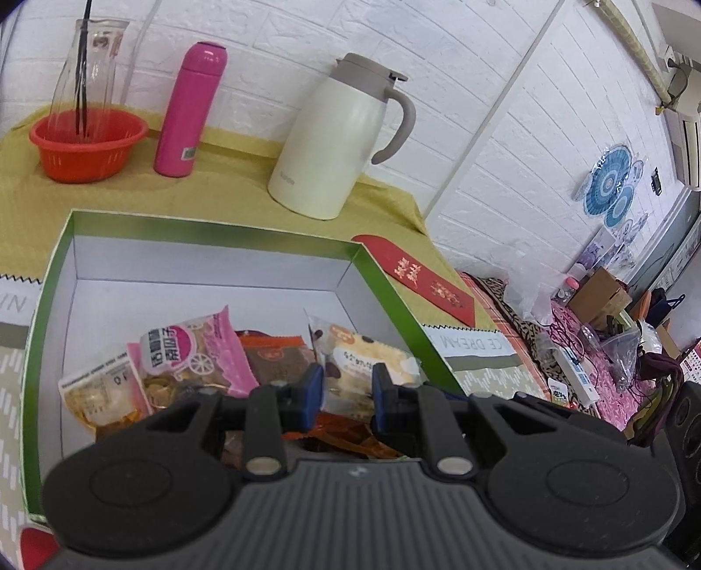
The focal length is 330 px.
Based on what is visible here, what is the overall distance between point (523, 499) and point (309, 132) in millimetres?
471

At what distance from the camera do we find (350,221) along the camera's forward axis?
0.547m

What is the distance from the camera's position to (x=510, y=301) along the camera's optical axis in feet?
2.669

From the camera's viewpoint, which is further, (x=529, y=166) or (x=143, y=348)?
(x=529, y=166)

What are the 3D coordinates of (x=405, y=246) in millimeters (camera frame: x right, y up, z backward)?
(79, 81, -576)

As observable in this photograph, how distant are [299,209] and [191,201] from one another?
16.6 cm

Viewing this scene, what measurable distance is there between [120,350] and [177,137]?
340 millimetres

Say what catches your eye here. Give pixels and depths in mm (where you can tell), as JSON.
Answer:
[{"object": "orange wrapper", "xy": [342, 434], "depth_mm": 180}, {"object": "cracker packet", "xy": [364, 360]}, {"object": "pink packet", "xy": [206, 351], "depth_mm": 174}, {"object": "brown packet", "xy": [276, 360], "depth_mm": 206}, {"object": "table", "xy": [26, 211]}, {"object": "glass bottle", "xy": [88, 66]}]

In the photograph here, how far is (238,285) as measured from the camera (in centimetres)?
29.2

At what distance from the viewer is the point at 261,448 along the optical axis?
0.213ft

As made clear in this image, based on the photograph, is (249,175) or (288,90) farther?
(249,175)

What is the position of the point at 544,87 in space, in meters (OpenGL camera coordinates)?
(0.424, 0.472, -0.559)

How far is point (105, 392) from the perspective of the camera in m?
0.138

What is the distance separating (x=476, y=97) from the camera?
548 mm

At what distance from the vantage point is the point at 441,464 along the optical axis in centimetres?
6.0

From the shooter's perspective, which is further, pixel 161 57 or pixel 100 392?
pixel 161 57

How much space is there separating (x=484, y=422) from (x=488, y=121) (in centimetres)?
68.8

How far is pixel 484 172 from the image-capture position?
68.6 centimetres
